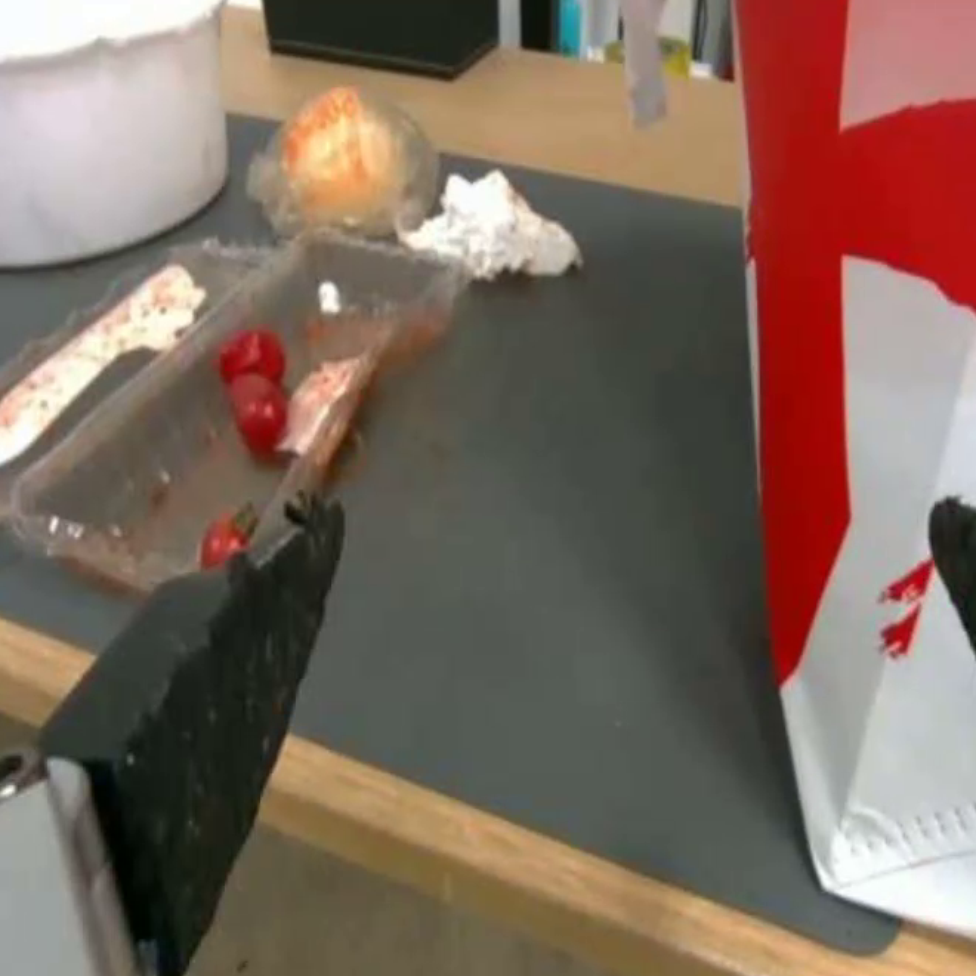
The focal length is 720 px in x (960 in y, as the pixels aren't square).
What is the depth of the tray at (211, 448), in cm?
31.5
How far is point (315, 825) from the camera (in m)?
0.23
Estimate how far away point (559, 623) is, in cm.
26.6
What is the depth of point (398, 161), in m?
0.46
